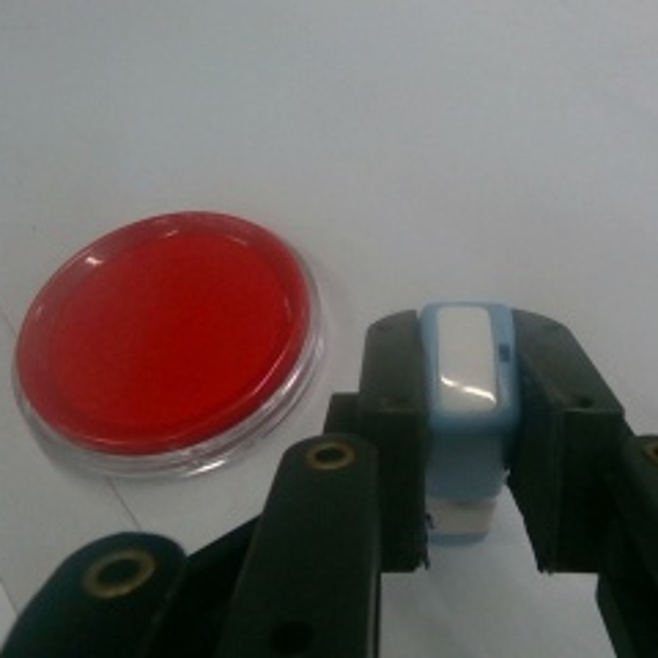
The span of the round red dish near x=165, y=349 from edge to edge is 78 millimetres.
